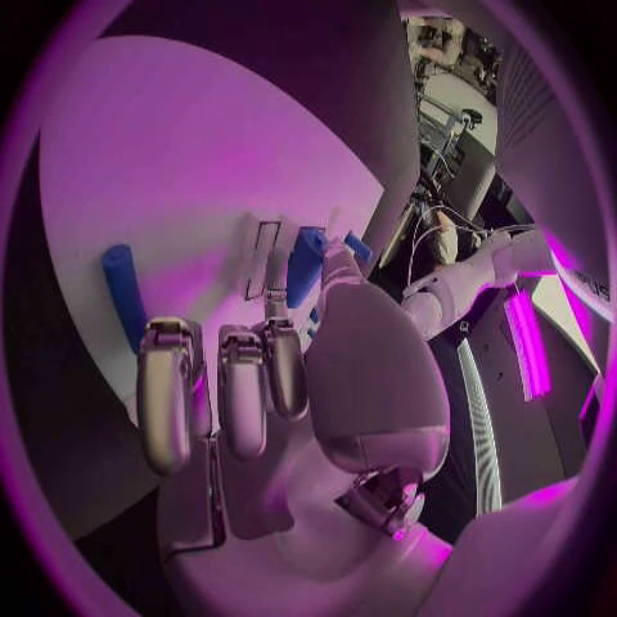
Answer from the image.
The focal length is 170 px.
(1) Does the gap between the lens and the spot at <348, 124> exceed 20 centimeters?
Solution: No.
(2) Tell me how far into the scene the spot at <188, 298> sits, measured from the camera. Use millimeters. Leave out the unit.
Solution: 101
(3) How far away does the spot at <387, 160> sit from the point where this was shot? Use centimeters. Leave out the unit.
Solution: 22.0
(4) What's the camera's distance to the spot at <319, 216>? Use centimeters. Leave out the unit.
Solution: 16.9
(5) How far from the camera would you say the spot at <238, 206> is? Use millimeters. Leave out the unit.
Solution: 96
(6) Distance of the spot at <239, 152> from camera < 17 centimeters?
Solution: Yes.
